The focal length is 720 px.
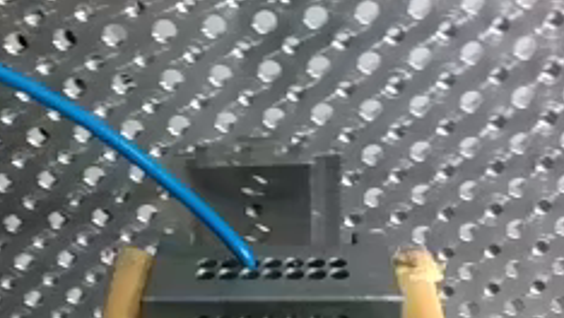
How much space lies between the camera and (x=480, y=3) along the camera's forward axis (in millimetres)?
288

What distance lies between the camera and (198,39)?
290mm

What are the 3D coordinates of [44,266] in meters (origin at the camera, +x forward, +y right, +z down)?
(0.329, -0.109, 0.049)

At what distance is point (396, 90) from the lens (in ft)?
0.98

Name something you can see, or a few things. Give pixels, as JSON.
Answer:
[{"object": "connector", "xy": [271, 299]}]

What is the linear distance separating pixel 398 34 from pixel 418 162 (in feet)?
0.18

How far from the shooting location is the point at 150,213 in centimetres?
32.2

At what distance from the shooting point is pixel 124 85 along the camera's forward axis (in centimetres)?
30.1

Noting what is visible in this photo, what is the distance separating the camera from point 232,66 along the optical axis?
294 mm

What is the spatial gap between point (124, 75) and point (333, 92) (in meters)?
0.09

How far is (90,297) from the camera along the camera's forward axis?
33.6 centimetres

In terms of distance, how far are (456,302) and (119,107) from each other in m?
0.17

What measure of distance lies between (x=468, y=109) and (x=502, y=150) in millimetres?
24

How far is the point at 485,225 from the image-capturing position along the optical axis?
0.32 meters

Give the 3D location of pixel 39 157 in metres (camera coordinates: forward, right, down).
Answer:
(0.310, -0.104, -0.001)
